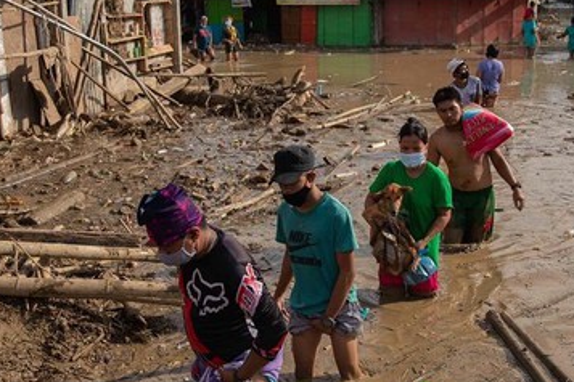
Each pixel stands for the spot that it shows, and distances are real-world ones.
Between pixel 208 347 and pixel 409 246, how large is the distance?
235cm

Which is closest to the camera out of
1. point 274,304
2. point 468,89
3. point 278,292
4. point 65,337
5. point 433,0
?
point 274,304

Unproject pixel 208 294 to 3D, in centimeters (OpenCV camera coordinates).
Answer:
(-36, 48, 339)

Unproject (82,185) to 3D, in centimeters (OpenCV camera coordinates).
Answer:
(-261, -8, 957)

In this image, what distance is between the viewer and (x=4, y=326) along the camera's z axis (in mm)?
5208

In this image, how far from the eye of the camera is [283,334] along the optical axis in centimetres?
343

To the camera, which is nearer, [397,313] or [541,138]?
[397,313]

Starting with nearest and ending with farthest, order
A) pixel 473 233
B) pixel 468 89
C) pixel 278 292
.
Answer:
1. pixel 278 292
2. pixel 473 233
3. pixel 468 89

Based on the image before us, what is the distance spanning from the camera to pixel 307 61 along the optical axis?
84.8 feet

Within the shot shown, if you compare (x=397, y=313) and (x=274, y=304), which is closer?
(x=274, y=304)

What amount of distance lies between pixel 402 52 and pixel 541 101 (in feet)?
41.1

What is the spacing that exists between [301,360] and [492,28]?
27.8 m

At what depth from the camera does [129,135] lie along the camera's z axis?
12603 mm

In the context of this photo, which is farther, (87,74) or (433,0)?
(433,0)

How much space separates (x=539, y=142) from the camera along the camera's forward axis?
12041mm

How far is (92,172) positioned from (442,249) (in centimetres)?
533

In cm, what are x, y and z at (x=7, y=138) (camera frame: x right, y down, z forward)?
(-446, -84, 1199)

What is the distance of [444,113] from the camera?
6094 millimetres

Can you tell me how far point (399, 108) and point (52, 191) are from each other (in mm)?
8417

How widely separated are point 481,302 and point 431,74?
1657 cm

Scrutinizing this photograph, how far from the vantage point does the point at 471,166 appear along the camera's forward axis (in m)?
6.32

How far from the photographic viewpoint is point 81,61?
13745 mm

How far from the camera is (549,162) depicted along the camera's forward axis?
34.5 feet
